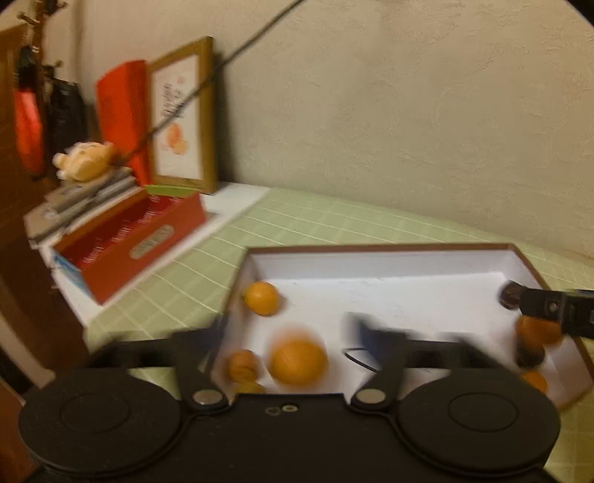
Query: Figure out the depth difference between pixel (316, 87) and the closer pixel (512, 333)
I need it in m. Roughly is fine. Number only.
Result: 0.21
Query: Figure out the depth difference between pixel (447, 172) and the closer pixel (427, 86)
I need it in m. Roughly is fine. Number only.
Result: 0.05
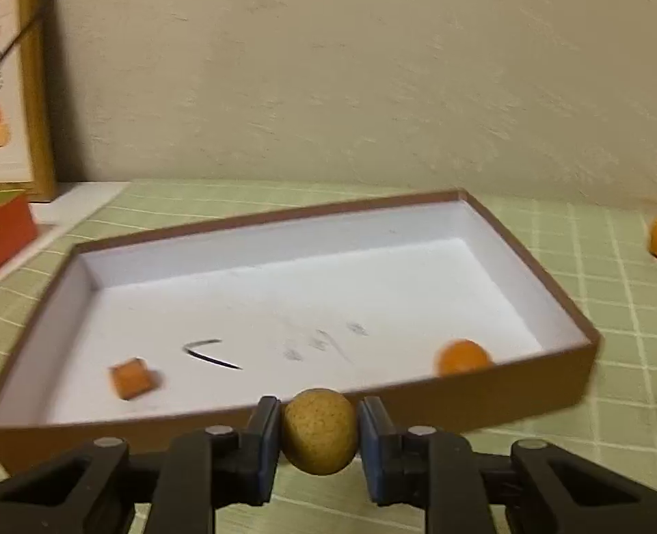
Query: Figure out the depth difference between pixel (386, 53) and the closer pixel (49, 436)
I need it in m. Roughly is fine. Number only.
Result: 0.28
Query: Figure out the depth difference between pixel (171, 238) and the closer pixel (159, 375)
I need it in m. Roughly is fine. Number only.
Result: 0.09
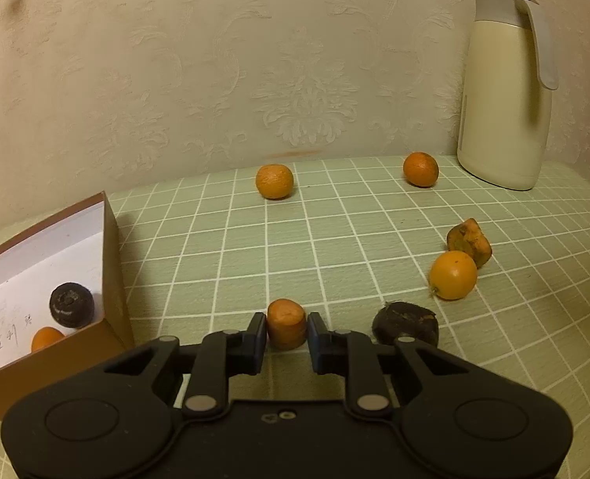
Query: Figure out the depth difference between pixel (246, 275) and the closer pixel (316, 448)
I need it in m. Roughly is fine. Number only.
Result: 0.17
